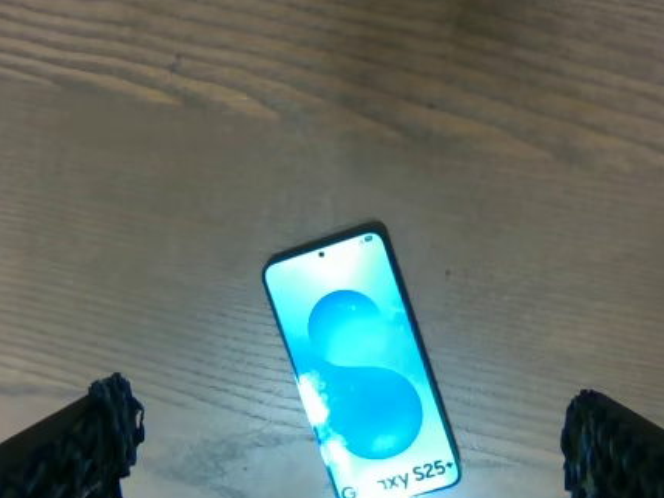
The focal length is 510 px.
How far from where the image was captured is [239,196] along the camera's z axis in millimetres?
300

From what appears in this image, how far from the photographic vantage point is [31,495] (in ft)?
0.233

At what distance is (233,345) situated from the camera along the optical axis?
0.305m

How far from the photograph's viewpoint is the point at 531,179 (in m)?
0.287

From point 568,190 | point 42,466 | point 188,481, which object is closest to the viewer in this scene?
point 42,466

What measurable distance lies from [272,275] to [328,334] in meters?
0.047

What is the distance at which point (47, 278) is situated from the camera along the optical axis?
31.2cm

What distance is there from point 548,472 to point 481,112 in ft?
0.710

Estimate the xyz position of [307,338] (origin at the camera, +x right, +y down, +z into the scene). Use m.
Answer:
(-0.014, 0.052, 0.294)

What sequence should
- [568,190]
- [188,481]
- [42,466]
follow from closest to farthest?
[42,466], [568,190], [188,481]

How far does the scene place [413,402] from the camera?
29.0 centimetres

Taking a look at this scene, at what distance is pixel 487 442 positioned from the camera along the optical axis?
0.975 ft

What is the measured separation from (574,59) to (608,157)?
6.0 centimetres

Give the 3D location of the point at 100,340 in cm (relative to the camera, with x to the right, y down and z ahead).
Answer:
(-14.1, 5.6, 31.1)

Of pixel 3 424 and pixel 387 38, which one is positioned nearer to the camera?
pixel 387 38

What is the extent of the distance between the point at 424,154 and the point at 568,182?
0.085 metres

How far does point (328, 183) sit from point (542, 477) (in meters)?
0.216

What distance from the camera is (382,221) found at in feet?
0.968

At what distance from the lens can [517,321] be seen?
292 millimetres

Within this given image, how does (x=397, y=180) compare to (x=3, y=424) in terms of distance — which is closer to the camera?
(x=397, y=180)

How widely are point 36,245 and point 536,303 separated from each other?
301 millimetres

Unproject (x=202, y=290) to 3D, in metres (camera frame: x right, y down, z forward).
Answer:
(-0.077, 0.025, 0.305)
